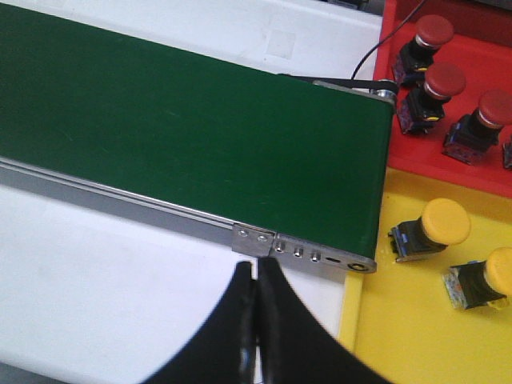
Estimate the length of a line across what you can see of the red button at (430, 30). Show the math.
True span ≈ 3.5 cm
Edge pixels: (417, 30), (453, 30)
Span in pixels = 453 - 417 = 36 px
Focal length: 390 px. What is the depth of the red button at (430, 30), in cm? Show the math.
Depth = focal length · true span / span in pixels = 390 · 3.5 / 36 = 37.9 cm
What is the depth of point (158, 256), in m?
0.355
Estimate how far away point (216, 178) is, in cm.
31.5
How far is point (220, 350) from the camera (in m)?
0.070
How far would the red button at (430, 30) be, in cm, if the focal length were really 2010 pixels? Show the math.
Depth = focal length · true span / span in pixels = 2010 · 3.5 / 36 = 195.4 cm
